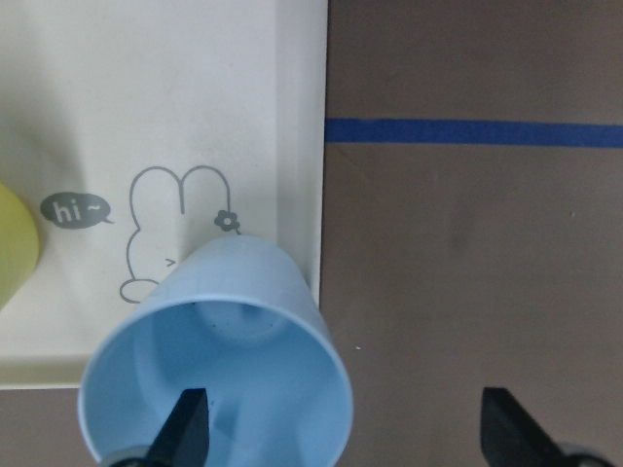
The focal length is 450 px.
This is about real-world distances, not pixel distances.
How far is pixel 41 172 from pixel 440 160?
16.8 cm

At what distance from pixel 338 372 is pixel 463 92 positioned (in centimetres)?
12.7

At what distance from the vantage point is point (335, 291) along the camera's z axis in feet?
0.701

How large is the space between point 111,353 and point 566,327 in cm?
21.2

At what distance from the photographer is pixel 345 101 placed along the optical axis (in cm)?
18.6

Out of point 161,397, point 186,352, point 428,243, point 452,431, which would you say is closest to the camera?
point 161,397

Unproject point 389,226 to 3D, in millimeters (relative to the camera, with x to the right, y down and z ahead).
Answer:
(34, -4, 205)

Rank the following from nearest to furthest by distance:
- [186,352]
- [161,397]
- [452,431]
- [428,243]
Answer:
1. [161,397]
2. [186,352]
3. [428,243]
4. [452,431]

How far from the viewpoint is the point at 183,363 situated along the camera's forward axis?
0.184 metres

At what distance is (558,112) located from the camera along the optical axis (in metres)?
0.194

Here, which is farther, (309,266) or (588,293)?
(588,293)

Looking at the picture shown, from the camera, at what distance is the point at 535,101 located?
0.630 ft

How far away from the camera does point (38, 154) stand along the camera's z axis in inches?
7.19

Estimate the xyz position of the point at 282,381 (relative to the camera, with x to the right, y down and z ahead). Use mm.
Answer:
(-13, 59, 183)

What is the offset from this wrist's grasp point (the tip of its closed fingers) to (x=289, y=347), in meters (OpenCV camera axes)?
(-0.023, -0.008, 0.037)

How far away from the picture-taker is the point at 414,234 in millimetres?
207

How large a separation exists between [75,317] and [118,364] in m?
0.084

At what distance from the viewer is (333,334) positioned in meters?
0.221

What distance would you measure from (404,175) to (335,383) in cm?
9.8

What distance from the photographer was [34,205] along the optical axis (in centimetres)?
18.9

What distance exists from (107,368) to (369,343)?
128 mm

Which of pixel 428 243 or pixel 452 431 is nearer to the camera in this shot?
pixel 428 243

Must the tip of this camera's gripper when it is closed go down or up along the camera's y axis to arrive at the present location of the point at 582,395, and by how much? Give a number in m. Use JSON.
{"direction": "down", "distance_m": 0.029}

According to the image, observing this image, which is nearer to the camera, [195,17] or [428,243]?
[195,17]

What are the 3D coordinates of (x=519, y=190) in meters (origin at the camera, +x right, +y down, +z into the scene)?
(0.093, -0.020, 0.204)

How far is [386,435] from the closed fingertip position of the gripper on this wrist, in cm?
10.0

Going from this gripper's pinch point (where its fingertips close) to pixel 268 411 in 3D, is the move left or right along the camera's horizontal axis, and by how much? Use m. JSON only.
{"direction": "left", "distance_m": 0.030}
